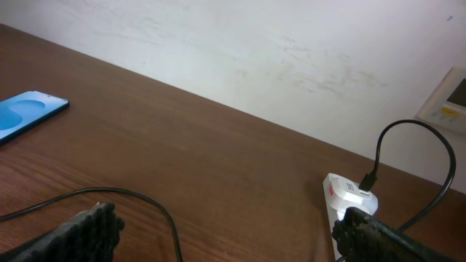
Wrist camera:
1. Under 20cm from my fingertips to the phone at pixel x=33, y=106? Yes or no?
No.
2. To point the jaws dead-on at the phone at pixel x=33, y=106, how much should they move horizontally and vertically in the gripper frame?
32.8cm to the left / 5.3cm down.
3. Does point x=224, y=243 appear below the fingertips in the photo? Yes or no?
Yes.
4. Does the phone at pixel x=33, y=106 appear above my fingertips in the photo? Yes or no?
Yes.
